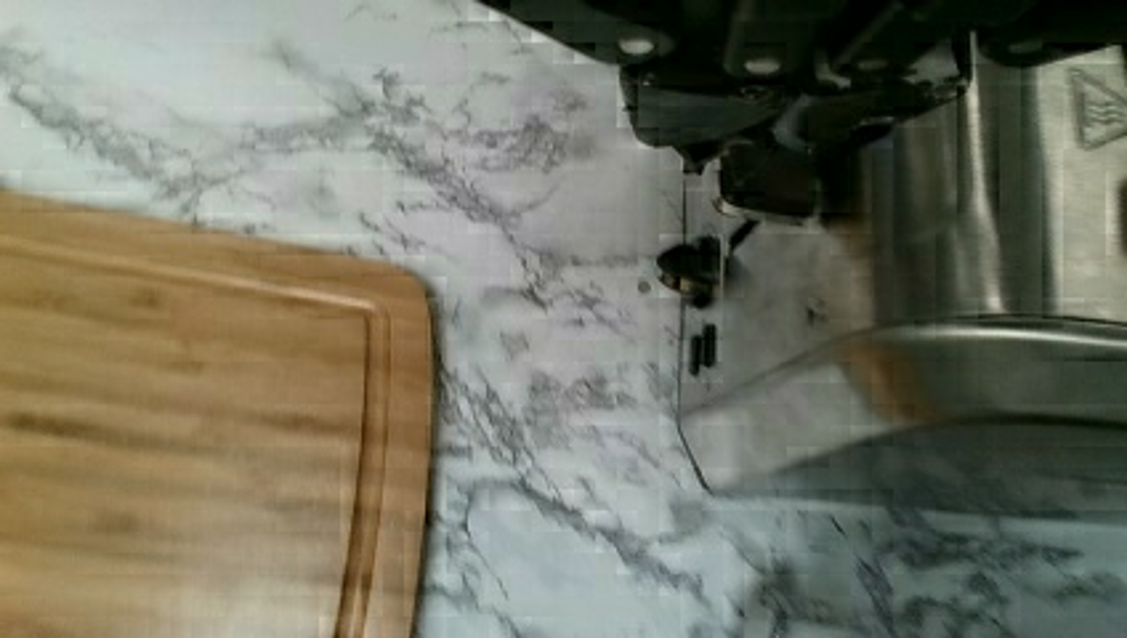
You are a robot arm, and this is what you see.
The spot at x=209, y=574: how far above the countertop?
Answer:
0.7 inches
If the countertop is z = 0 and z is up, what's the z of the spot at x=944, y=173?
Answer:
6.9 inches
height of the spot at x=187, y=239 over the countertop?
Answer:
0.7 inches
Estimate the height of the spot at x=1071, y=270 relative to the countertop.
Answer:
7.3 inches
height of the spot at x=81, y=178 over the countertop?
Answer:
0.0 inches
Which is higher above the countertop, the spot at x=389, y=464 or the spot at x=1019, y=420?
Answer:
the spot at x=1019, y=420
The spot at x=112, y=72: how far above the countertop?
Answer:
0.0 inches
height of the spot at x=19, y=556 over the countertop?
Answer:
0.7 inches
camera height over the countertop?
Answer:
13.3 inches
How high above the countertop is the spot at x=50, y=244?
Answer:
0.6 inches
